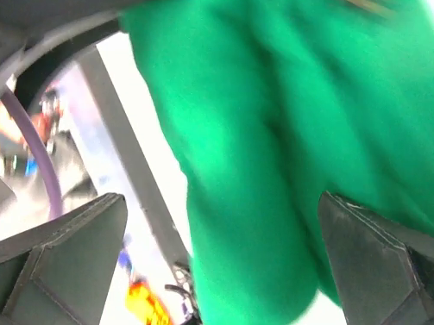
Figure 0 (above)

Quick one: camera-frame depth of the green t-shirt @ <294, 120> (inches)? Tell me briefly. Approximately 5.3 inches.
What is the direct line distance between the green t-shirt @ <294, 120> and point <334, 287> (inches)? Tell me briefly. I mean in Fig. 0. I get 3.0 inches.
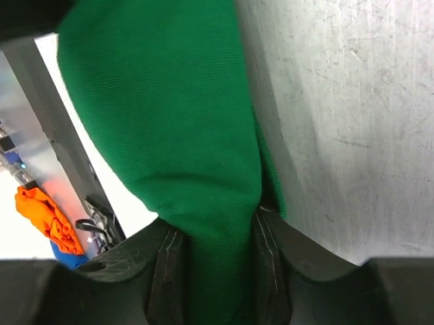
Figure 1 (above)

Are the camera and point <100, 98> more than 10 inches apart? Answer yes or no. no
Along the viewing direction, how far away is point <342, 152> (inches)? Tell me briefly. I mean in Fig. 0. About 4.9 inches from the camera.
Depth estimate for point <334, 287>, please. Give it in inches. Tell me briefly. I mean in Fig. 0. I'd estimate 5.9 inches.
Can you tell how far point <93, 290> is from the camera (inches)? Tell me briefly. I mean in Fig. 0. About 4.6 inches from the camera.
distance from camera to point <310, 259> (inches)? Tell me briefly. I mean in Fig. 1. Roughly 3.0 inches.
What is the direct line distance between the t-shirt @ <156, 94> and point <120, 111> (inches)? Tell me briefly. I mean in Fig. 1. It comes to 0.5 inches.
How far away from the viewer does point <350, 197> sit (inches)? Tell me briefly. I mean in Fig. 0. I'd say 5.1 inches.
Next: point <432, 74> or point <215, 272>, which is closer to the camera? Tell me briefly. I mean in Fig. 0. Point <432, 74> is nearer the lens.
